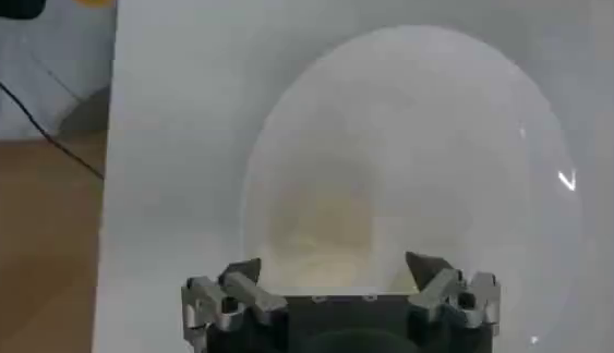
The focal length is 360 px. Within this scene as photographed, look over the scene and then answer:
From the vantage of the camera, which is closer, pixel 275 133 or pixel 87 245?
pixel 275 133

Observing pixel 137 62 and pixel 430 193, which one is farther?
pixel 430 193

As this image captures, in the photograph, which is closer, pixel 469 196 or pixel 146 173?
pixel 146 173

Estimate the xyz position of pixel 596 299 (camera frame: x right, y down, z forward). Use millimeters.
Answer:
(311, 132, 371)

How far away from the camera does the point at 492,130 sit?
1.069 ft

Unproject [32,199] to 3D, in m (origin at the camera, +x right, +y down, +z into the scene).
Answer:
(-0.665, 0.057, 0.891)

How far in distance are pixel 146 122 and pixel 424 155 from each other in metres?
0.23

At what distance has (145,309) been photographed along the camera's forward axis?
0.27m

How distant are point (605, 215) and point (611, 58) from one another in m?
0.17

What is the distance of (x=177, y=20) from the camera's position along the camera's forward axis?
0.890 feet

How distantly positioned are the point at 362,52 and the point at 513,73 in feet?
0.46

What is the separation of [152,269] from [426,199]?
229 millimetres

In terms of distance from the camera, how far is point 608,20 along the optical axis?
36.7 centimetres

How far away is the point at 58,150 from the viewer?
0.89 metres

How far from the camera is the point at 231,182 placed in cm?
27.9

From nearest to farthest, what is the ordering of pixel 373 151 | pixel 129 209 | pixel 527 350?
pixel 129 209 < pixel 373 151 < pixel 527 350

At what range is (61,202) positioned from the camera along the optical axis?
0.91 meters

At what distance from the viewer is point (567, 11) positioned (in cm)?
35.5

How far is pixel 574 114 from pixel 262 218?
334 millimetres

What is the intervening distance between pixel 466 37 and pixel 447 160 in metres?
0.10

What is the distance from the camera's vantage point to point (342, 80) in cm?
28.5

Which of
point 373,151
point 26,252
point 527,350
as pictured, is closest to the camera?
point 373,151

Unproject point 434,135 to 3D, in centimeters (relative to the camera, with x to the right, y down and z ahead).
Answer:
(11.2, -3.6, 31.3)
